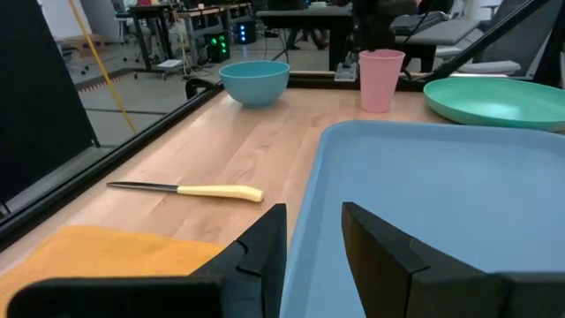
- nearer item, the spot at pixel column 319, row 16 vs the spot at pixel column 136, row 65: the spot at pixel column 319, row 16
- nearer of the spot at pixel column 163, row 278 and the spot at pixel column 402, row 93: the spot at pixel column 163, row 278
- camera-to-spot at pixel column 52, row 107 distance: 1.799 m
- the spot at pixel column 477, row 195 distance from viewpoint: 0.328 m
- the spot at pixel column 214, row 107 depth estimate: 0.630 m
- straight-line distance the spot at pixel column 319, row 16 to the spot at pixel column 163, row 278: 1.148 m
